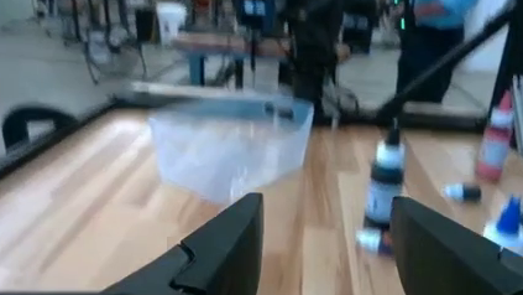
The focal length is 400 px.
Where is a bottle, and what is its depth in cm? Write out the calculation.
Position in the image: (495, 148)
Edges: (487, 178), (509, 90)
Size in pixels = sqrt((509 - 487)**2 + (178 - 90)**2) = 91 px
Physical size ~ 12.9 cm
Depth = focal length * physical size / size in pixels = 400 * 12.9 / 91 = 56.7 cm
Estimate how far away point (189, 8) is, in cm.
436.6
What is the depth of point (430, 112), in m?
0.825
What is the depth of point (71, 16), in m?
4.547
